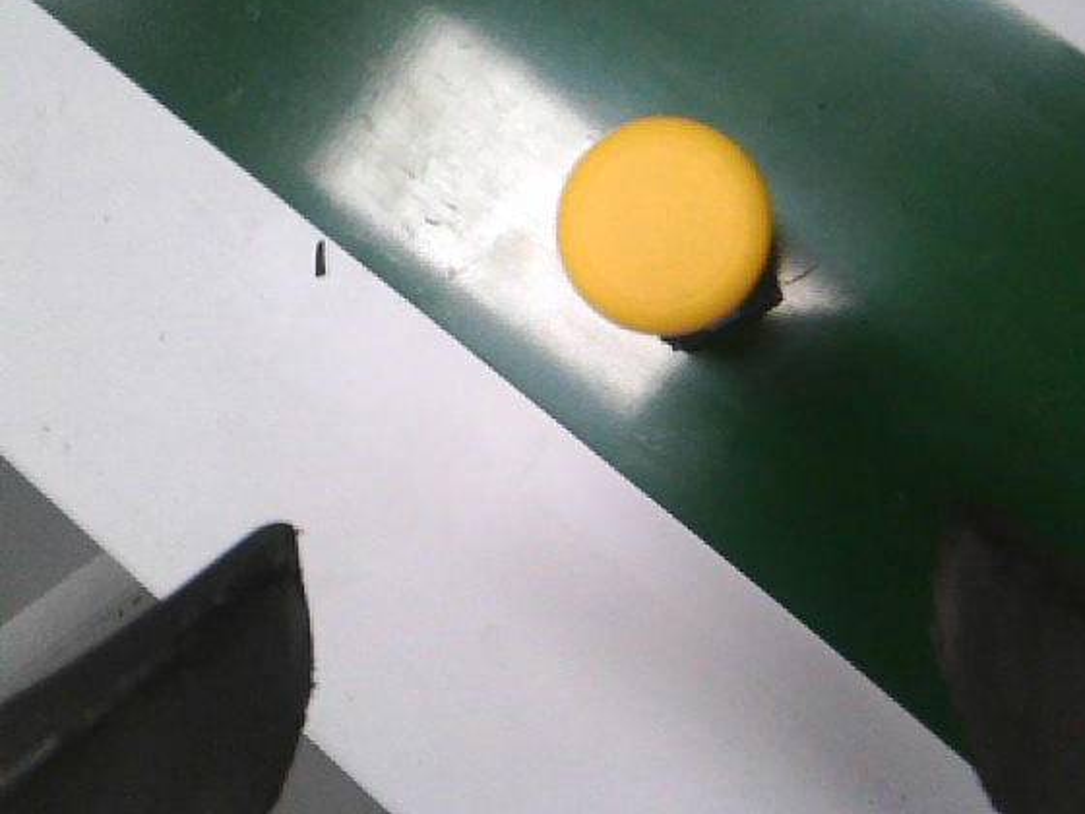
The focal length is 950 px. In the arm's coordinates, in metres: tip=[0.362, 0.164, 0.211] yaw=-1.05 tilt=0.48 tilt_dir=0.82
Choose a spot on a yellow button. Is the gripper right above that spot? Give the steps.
Yellow button: at (665, 204)
Where the gripper would land: (700, 501)
Offset right in the picture ≈ 0.003 m
Offset up in the picture ≈ 0.055 m
Picture right, in the arm's axes = (cos(yaw), sin(yaw)) = (cos(-1.05), sin(-1.05)) = (0.498, -0.867)
Picture up, in the arm's axes = (-sin(yaw), cos(yaw)) = (0.867, 0.498)
Move = offset right × picture right + offset up × picture up = 0.003 × (0.498, -0.867) + 0.055 × (0.867, 0.498) = (0.049, 0.025) m
Goal = tip + move = (0.362, 0.164) + (0.049, 0.025) = (0.411, 0.189) m
Length of the move = √(0.049² + 0.025²) = 0.055 m
Lined up (within 0.02 m)? 0.055 ≥ 0.02, so no
